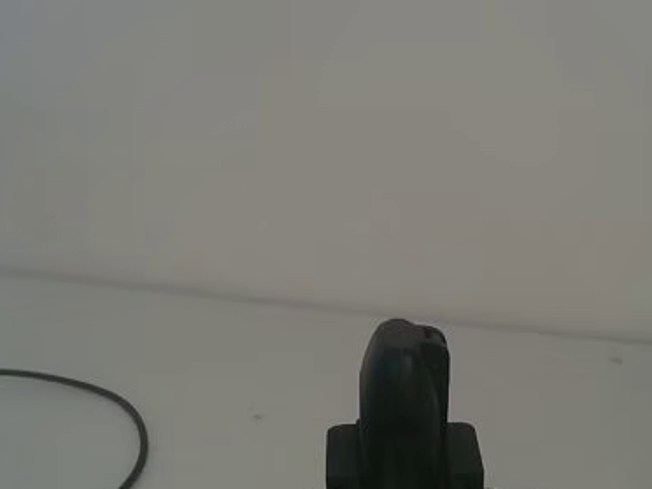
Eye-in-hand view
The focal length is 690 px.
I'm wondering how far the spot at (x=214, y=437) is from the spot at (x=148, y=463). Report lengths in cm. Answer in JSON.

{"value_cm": 4.3}

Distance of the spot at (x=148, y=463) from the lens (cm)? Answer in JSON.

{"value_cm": 42.0}

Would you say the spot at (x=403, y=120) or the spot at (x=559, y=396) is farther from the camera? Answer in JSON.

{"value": "spot at (x=403, y=120)"}

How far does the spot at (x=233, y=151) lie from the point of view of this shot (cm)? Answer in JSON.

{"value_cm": 56.5}

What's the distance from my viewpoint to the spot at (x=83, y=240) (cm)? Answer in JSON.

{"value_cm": 63.9}

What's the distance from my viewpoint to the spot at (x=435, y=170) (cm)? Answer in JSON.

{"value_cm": 53.0}

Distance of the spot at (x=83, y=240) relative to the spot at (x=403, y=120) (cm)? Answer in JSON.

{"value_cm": 31.5}

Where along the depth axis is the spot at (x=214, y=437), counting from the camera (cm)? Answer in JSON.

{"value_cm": 43.6}

